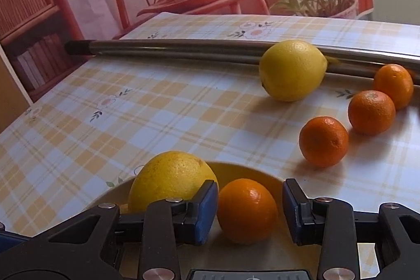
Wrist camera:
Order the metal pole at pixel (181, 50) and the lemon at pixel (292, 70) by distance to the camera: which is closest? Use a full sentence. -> Between the metal pole at pixel (181, 50) and the lemon at pixel (292, 70), the one more in the foreground is the lemon.
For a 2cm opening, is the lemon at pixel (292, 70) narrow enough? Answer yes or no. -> no
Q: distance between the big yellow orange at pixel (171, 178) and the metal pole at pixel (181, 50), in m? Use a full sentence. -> The actual distance between the big yellow orange at pixel (171, 178) and the metal pole at pixel (181, 50) is close to 0.270m.
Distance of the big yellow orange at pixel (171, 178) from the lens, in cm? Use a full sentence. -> From the viewpoint of this photo, the big yellow orange at pixel (171, 178) is 16.7cm away.
